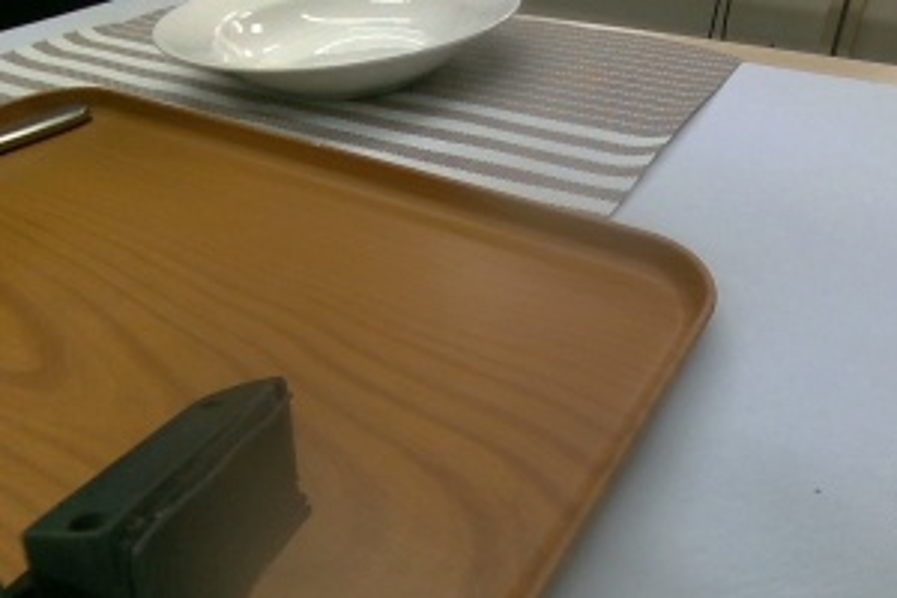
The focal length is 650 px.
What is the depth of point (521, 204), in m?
0.250
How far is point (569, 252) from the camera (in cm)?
23.8
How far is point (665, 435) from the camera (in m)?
0.183
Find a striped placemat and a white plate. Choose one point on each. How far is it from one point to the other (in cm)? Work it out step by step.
Striped placemat: pixel (554, 109), depth ≈ 34.1 cm
White plate: pixel (276, 40), depth ≈ 41.7 cm
Gap across the image ≈ 19.2 cm
Depth gap = 41.7 - 34.1 = 7.6 cm
Total distance = √(gap across the image² + depth gap²) = √(19.2² + 7.6²) = 20.6 cm
